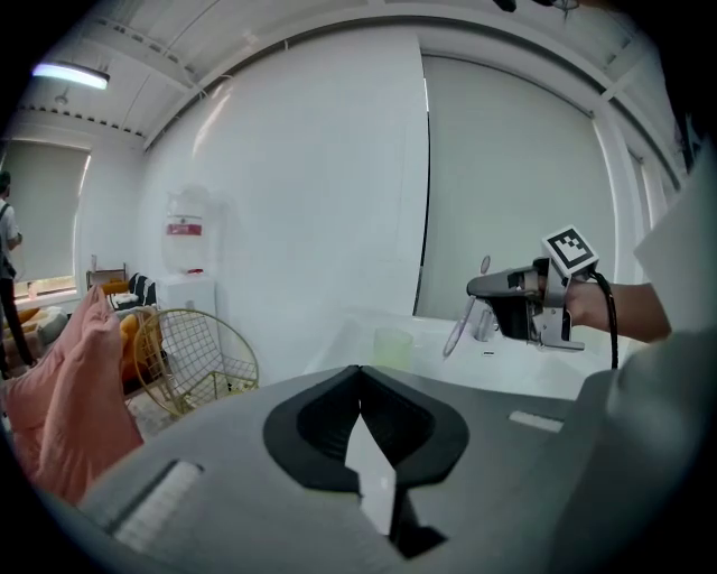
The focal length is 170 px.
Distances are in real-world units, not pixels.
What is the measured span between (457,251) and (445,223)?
13.5 centimetres

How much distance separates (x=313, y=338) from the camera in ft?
2.34

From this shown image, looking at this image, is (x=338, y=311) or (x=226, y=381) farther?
(x=226, y=381)

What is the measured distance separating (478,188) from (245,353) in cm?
145.8

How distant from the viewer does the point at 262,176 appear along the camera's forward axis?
69.0 centimetres

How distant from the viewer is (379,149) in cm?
56.2

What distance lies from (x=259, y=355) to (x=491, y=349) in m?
1.06

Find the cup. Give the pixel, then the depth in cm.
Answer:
[392,345], 30.8 cm

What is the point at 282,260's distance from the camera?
70.4 centimetres

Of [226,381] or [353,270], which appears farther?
[226,381]

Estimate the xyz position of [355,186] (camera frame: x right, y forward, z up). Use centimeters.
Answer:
(-1.3, 60.1, 38.4)

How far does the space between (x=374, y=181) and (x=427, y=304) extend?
0.56m

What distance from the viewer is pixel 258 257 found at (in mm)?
735

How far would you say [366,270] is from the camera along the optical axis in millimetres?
626

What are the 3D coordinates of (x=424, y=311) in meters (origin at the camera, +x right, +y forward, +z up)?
(0.291, 0.726, -0.114)

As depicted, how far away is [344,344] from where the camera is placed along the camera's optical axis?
17.31 inches

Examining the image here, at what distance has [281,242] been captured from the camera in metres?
0.70

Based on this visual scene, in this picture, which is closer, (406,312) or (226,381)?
(406,312)
